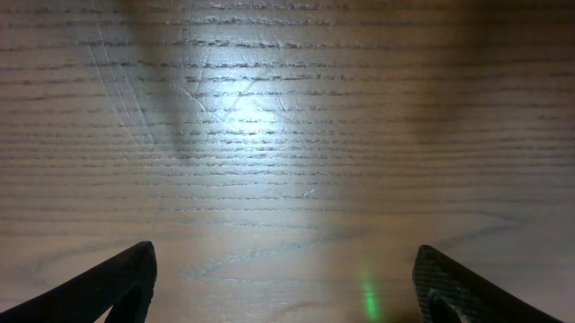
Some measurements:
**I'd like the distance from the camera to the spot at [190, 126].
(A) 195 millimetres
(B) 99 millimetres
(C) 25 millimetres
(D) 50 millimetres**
(B)

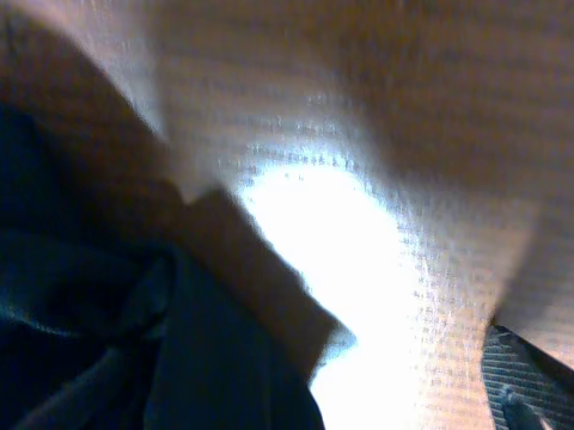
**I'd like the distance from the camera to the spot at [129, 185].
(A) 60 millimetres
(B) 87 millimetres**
(B)

